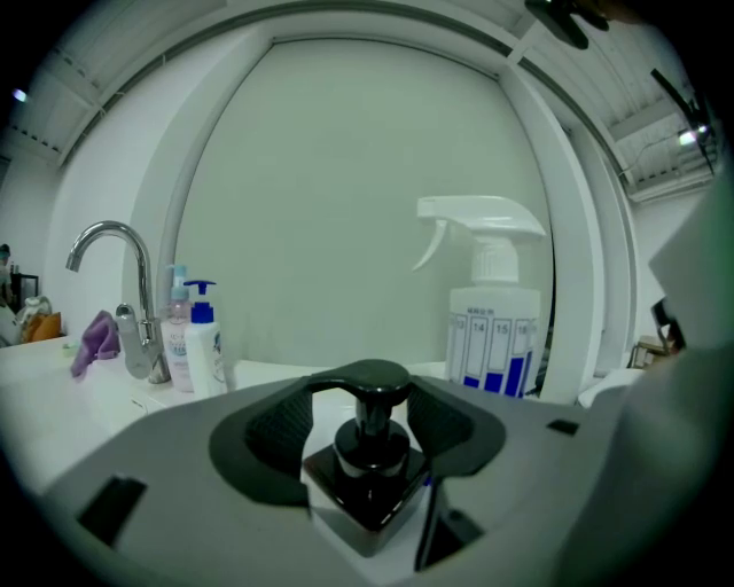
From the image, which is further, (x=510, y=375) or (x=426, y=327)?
(x=426, y=327)

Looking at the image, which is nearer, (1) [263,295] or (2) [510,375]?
(2) [510,375]

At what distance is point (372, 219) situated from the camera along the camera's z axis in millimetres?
448

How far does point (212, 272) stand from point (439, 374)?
0.61 metres

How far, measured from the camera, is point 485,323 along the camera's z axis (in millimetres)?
87

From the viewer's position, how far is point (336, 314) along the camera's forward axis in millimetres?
441

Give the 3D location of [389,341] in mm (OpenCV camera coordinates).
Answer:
(69, 127, 459)

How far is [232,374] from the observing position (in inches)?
8.51

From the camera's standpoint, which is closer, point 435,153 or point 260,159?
point 260,159

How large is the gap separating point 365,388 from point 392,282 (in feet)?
1.26

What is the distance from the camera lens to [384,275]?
1.491 ft

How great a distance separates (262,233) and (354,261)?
10.46 inches

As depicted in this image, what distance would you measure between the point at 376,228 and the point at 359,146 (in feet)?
0.94

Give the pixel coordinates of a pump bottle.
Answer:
(371, 466)

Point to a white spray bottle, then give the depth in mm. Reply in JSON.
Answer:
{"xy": [496, 317], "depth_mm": 83}

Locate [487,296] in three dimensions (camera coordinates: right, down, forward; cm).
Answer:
(7.2, 0.1, 8.8)

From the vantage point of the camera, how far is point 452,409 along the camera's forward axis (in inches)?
2.51

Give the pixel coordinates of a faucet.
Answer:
(145, 289)

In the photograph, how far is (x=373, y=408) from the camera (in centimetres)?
9.1

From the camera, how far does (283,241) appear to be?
0.42 meters
